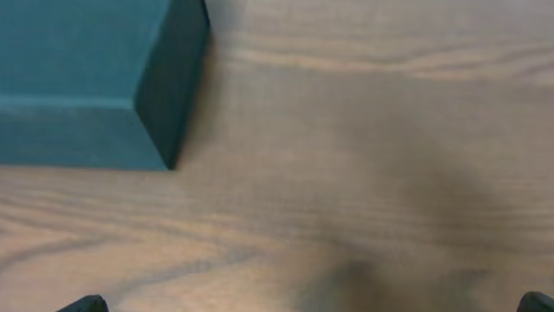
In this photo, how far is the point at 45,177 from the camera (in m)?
0.34

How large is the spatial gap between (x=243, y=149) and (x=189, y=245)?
0.294 ft

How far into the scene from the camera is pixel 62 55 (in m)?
0.30

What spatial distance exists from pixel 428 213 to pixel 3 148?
1.063 feet

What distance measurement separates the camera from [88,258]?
304mm

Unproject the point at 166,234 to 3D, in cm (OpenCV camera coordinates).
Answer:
(-8.0, 5.8, 30.9)

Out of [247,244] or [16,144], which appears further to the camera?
[16,144]

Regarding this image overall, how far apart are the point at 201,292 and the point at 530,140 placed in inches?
11.16

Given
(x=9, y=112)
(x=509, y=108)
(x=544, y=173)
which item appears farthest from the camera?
(x=509, y=108)

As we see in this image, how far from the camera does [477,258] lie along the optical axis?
27.9cm

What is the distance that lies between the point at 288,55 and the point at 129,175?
181 millimetres

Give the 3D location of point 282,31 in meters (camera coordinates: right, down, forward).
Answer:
(0.006, -0.124, 0.422)

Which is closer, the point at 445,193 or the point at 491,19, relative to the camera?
the point at 445,193

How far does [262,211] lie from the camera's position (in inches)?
12.34

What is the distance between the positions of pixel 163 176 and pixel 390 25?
0.26 metres

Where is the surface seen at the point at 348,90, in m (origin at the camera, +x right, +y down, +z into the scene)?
(0.065, -0.058, 0.374)

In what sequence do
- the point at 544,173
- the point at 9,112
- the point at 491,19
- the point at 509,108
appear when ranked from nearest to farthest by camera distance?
1. the point at 9,112
2. the point at 544,173
3. the point at 509,108
4. the point at 491,19

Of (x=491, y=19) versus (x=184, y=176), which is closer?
(x=184, y=176)

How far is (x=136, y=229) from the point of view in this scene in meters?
0.31

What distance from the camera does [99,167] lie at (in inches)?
13.41

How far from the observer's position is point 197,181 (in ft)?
1.09

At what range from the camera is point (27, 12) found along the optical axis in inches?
12.80

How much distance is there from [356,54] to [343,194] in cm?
15.3
